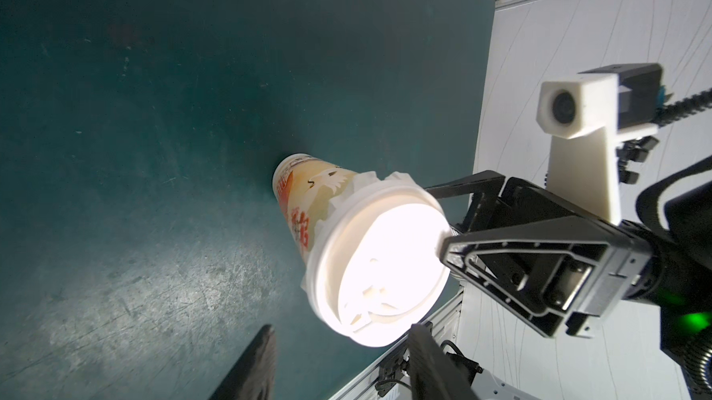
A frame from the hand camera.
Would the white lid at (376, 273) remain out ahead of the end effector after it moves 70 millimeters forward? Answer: no
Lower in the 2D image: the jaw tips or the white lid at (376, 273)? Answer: the jaw tips
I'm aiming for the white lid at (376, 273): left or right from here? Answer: right
